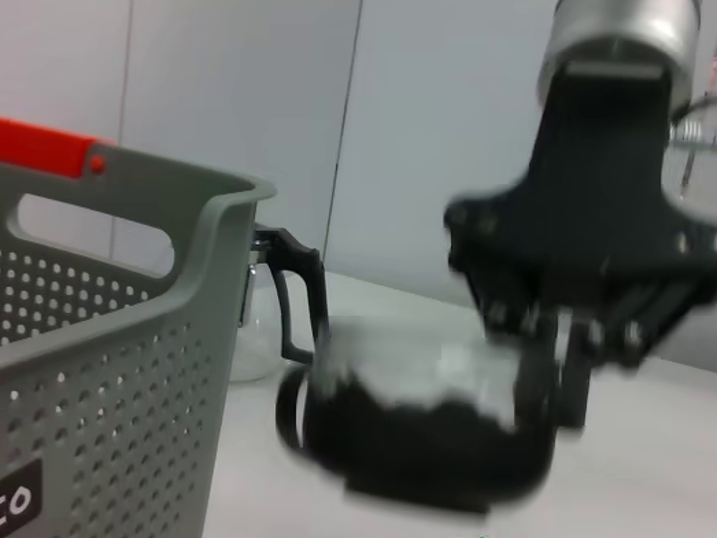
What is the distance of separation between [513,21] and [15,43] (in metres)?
0.566

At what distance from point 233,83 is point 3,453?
1.902ft

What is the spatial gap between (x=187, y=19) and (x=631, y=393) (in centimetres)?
51.6

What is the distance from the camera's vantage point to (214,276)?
345 millimetres

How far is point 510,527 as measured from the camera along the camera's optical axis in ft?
1.670

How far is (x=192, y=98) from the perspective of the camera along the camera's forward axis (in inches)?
28.99

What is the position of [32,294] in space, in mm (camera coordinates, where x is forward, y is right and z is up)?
(471, -184, -14)

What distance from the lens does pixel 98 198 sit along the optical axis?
0.448 m

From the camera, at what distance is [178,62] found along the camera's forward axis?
70.8 cm

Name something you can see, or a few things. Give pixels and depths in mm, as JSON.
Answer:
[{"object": "black handle", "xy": [316, 290], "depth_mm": 642}, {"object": "bin", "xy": [67, 346], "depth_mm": 260}]

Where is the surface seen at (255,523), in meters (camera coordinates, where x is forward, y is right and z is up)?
(0.467, -0.057, -0.141)

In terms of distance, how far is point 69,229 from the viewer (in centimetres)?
64.0

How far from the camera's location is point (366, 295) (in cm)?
95.5

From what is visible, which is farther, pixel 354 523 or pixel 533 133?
pixel 533 133

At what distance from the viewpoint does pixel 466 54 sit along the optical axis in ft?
3.132

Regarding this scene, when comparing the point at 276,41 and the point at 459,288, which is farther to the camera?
the point at 459,288

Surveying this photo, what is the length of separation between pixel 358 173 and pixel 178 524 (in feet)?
2.268

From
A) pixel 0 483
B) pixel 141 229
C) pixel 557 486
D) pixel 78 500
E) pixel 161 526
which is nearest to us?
pixel 0 483
